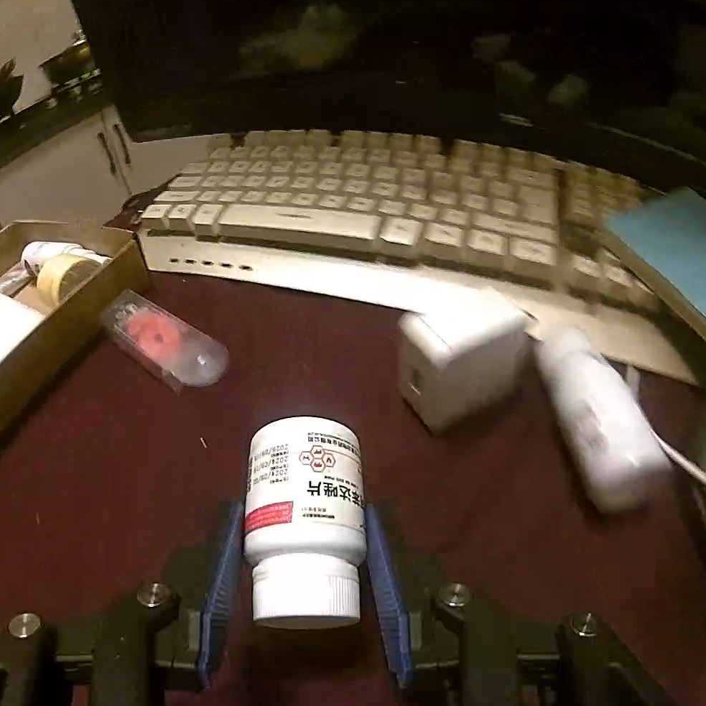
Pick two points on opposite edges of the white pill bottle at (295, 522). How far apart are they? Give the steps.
Real size ~ 3.1 cm
Edges: (244, 522), (364, 522)
Size in the image = 364 - 244 = 120 px
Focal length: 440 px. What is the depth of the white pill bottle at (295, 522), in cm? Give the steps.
Depth = focal length * real size / size in the image = 440 * 3.1 / 120 = 11.4 cm
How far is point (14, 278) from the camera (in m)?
0.30
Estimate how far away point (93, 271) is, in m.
0.25
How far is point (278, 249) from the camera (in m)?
0.26
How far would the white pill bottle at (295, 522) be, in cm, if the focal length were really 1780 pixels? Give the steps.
Depth = focal length * real size / size in the image = 1780 * 3.1 / 120 = 46.0 cm
